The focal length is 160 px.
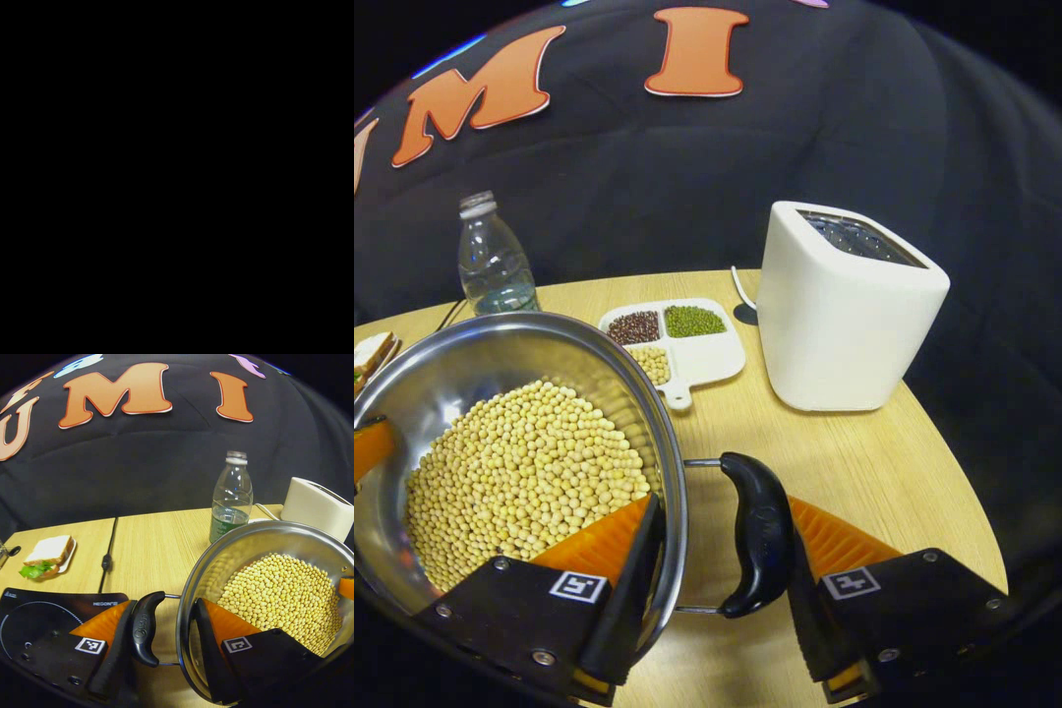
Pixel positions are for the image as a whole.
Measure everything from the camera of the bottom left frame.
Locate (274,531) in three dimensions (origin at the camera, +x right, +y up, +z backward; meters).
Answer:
(0.133, -0.001, -0.184)

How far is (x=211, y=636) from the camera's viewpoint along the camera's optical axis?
0.242ft

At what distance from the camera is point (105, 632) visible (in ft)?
0.242

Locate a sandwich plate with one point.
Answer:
(50, 555)

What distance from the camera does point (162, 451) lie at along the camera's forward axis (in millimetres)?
427

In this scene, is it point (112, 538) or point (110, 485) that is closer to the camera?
point (112, 538)

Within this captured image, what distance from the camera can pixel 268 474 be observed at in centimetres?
50.3

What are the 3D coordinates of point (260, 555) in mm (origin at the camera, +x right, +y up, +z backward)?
(119, -39, -197)

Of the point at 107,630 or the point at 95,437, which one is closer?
the point at 107,630

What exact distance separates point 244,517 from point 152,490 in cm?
36.2

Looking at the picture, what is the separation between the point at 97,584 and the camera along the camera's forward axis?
23.7 centimetres

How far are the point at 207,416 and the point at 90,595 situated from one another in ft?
1.864

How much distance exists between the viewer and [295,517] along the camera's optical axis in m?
0.354

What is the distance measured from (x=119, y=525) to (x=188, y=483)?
0.272 meters

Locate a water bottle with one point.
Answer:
(231, 496)

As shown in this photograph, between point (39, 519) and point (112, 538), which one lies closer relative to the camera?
point (112, 538)

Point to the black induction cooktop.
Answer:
(44,614)

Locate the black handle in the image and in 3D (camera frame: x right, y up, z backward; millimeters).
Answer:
(144,629), at (-21, -78, -88)

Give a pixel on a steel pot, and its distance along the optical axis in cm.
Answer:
[270, 538], 18.8 cm

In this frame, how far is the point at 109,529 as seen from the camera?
404 mm

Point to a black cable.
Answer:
(106,560)

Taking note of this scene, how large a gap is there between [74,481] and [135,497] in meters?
0.232

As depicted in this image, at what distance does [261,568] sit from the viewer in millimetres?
190
